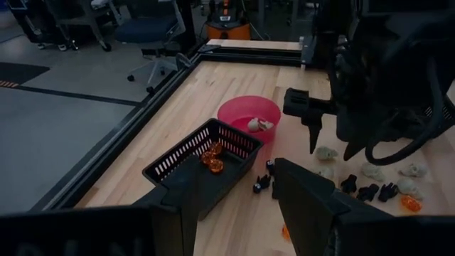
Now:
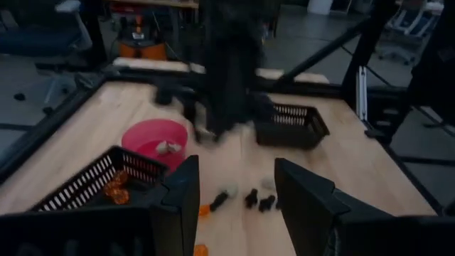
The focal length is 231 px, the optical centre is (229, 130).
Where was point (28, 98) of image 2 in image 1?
[136, 79]
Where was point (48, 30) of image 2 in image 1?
[152, 19]
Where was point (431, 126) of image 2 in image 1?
out of view
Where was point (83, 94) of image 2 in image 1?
[182, 72]
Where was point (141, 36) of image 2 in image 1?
[228, 18]
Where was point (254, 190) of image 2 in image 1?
[353, 177]
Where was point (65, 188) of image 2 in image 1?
[173, 153]
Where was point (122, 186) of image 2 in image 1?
[217, 156]
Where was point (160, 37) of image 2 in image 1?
[246, 17]
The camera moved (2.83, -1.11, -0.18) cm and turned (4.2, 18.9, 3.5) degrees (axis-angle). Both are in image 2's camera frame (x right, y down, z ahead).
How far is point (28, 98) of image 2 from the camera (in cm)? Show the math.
Match in image 1: (136, 79)
Lens distortion: small
Corrected for the turn = (136, 79) rotated by (-4.2, -18.9, -3.5) degrees = (28, 97)
Shift in y = 97 - 98 = -1 px, too small to triangulate
Estimated depth ≈ 203.4 cm
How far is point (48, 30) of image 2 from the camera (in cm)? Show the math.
Match in image 1: (152, 19)
Lens distortion: small
Corrected for the turn = (152, 19) rotated by (-4.2, -18.9, -3.5) degrees = (50, 28)
Shift in x = 50 - 48 = 2 px, too small to triangulate
Estimated depth ≈ 189.4 cm
